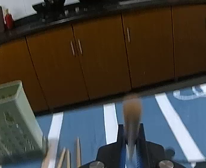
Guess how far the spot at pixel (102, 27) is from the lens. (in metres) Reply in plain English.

In camera coordinates, the spot at pixel (102, 27) has a depth of 1.34 m.

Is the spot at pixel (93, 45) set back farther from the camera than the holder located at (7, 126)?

Yep.

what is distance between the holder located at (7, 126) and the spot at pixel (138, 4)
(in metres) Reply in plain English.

The direct distance between the holder located at (7, 126) and the spot at pixel (138, 4) works out to 1.41 m.

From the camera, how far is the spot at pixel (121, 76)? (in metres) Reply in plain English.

The distance between the lens and the spot at pixel (121, 76) is 1.54 m.

